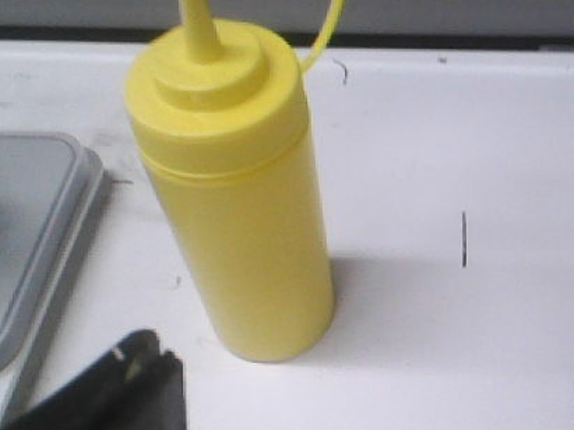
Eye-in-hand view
**teleop check: sideways distance from claw to the bottle at (215, 98)? Give it in cm.**
Left by 5.0 cm

**What advance is still needed to bring the fingertips level with the bottle at (215, 98)? Give it in cm.**
11.3 cm

**would 10 cm of forward travel leave the gripper short of the scale at (20, 194)
True or false?**
True

**Give the horizontal offset in the image from the fingertips to the scale at (20, 194). Give it in cm.**
Left by 18.6 cm

**wrist view, fingers at the bottle at (215, 98), up or down?**
Up

